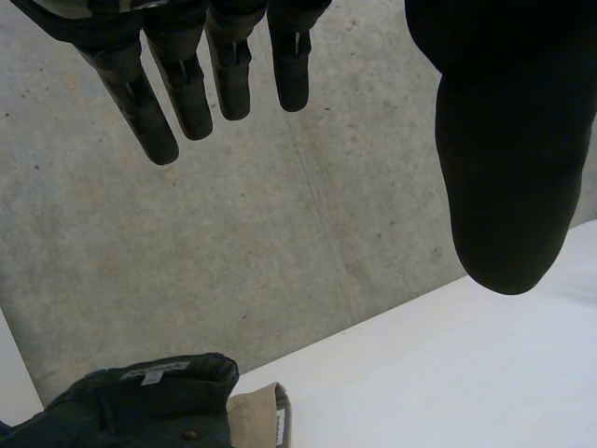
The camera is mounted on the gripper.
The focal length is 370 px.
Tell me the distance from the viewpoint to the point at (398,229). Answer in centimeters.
76.0cm.
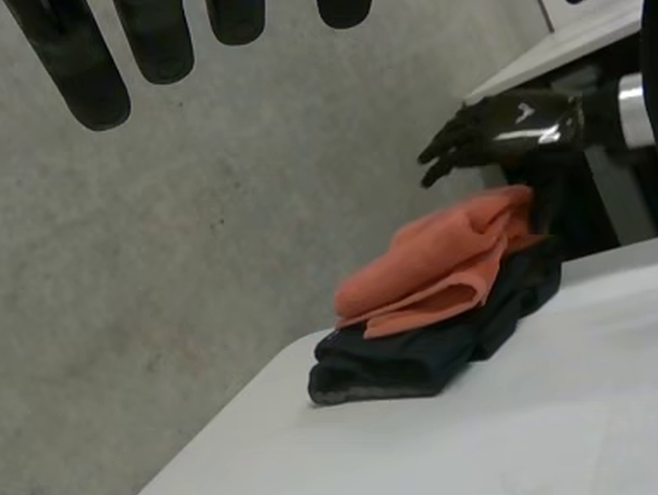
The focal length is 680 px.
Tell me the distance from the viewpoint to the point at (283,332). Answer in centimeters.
103.5cm.
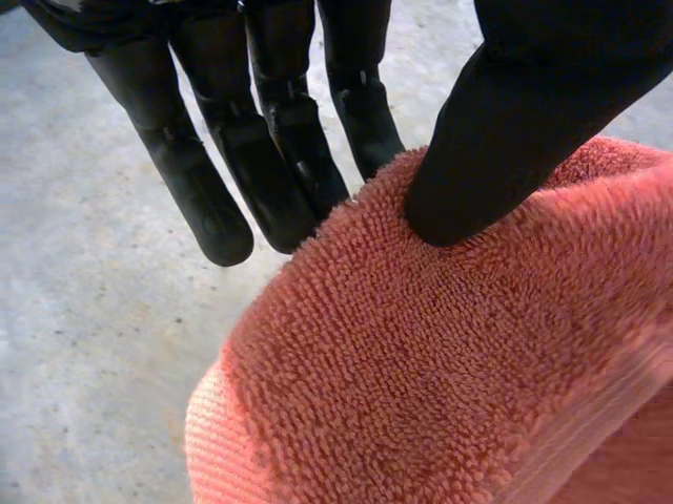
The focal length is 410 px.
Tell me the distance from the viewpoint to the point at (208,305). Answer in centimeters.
60.6cm.
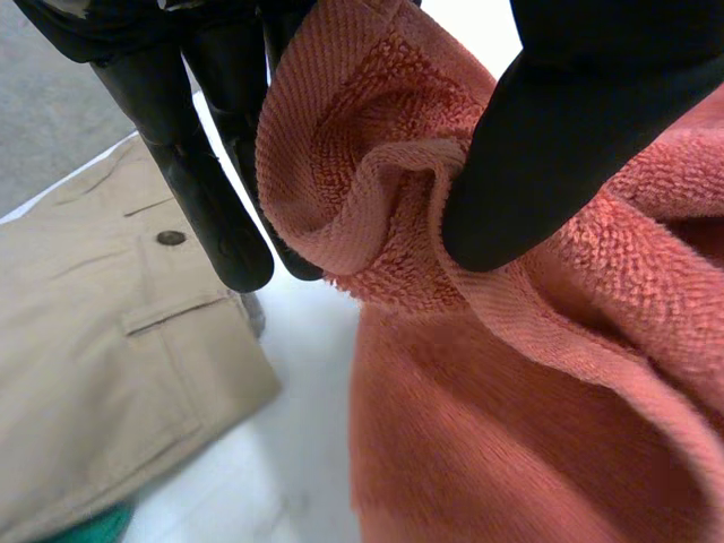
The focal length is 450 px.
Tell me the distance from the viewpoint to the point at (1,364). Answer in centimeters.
20.7cm.
